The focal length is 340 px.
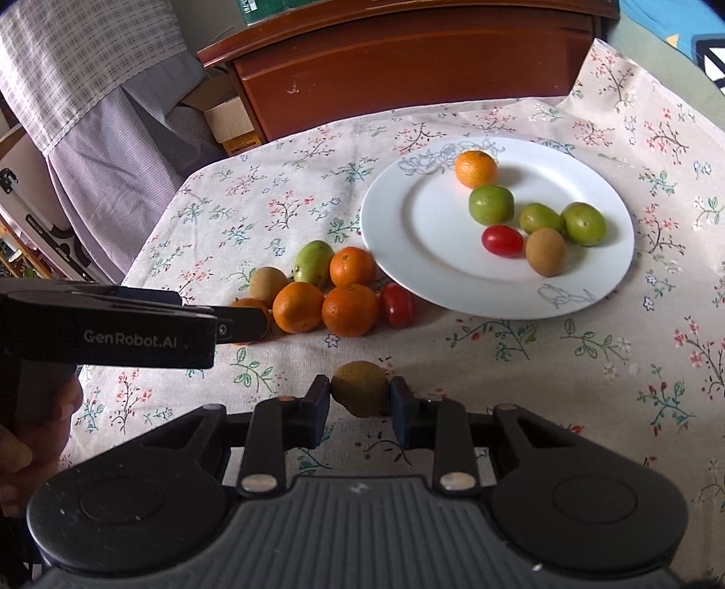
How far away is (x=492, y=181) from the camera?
0.746 feet

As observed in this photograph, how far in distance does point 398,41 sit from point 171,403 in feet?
1.293

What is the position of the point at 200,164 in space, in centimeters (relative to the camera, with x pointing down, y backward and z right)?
(-25.8, -53.4, -29.0)

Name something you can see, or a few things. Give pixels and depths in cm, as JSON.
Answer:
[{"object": "green pear", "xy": [313, 262], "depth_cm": 21.4}, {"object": "brown fruit", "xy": [545, 251], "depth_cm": 16.8}, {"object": "red tomato", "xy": [396, 304], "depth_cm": 18.3}, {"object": "white plate", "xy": [421, 235], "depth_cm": 22.5}, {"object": "brown kiwi", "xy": [360, 393], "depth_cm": 13.4}]

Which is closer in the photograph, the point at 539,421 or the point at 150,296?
the point at 539,421

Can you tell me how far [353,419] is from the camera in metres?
0.165

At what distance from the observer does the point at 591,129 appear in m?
0.265

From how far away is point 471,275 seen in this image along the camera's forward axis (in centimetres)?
19.4

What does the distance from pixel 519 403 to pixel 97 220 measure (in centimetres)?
70.5

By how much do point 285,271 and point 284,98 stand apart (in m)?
0.245

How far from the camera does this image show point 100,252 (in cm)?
57.0

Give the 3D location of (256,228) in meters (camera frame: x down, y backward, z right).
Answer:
(-0.070, -0.294, -0.093)

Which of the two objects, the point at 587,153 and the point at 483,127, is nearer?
the point at 587,153

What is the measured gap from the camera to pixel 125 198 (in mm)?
492

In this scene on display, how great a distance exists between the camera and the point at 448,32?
10.18 inches

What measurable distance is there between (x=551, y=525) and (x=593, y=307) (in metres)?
0.165

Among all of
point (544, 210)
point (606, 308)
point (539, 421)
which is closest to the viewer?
point (539, 421)

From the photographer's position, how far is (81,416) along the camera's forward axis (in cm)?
20.7
